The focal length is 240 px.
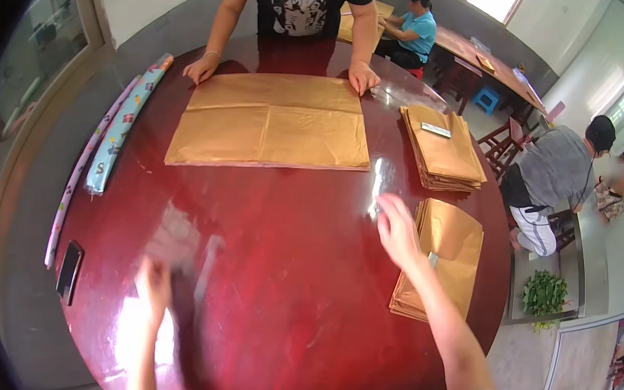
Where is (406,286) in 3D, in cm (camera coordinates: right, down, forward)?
(18.3, 17.8, 40.8)

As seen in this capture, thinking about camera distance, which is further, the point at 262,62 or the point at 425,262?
the point at 262,62

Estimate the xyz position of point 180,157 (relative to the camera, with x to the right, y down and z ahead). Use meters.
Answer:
(-0.316, -0.090, 0.496)

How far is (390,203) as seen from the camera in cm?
40.9

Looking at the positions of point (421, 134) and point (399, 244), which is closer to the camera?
point (399, 244)

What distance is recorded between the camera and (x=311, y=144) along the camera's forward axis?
54.6cm

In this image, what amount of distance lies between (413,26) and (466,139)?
1.61 metres

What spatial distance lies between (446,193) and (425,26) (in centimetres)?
175.1

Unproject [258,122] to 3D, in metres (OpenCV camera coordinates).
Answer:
(-0.133, -0.179, 0.554)

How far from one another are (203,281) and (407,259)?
0.37 metres

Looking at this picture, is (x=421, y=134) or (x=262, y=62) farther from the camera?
(x=262, y=62)

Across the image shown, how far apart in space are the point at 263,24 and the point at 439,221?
0.96m

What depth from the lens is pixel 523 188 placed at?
80.6cm

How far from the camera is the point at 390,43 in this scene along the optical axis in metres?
1.95

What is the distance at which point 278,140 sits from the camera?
21.46 inches

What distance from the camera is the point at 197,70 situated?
0.60 meters

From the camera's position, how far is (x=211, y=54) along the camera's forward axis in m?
0.62

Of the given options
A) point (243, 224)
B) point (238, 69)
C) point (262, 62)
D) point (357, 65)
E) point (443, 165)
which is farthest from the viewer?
point (262, 62)

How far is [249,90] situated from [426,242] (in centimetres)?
60.5

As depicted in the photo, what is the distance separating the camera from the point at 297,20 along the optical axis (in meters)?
0.64

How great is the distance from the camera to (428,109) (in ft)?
2.00

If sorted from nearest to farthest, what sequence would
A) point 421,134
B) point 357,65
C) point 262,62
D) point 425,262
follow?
point 425,262, point 421,134, point 357,65, point 262,62

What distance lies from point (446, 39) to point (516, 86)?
1030mm
